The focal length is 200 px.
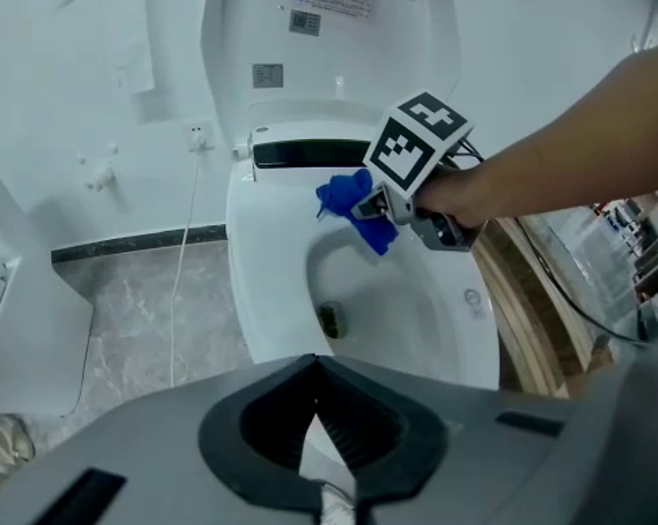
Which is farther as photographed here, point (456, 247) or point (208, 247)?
point (208, 247)

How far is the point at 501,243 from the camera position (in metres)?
0.88

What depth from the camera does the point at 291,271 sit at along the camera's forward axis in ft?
0.83

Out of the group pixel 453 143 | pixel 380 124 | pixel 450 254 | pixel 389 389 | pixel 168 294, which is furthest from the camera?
pixel 168 294

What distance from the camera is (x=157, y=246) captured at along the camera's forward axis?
2.313 ft

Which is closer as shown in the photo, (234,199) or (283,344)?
(283,344)

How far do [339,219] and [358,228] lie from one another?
0.04m

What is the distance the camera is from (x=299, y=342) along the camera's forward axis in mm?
209

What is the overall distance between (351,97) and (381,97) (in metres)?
0.06

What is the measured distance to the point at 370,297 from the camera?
49.4 cm

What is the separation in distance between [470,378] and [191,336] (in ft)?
2.40

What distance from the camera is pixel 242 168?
291 millimetres

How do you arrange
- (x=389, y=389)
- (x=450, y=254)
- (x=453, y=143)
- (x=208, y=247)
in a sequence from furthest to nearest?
(x=208, y=247) → (x=450, y=254) → (x=453, y=143) → (x=389, y=389)

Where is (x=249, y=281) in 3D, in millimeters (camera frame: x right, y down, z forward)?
(-93, 23, 226)

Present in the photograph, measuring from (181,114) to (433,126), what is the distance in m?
0.60

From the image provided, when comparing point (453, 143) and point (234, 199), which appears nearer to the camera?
point (453, 143)

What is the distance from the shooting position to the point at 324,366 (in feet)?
0.31

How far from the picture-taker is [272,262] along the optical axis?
25.0 centimetres

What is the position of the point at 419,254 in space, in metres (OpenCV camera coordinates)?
(0.152, -0.013, 0.331)

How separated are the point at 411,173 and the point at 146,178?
0.75 m

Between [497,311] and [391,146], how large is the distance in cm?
85.5

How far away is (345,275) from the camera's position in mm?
503

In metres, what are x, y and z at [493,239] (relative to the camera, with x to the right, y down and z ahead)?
(0.862, -0.113, 0.917)
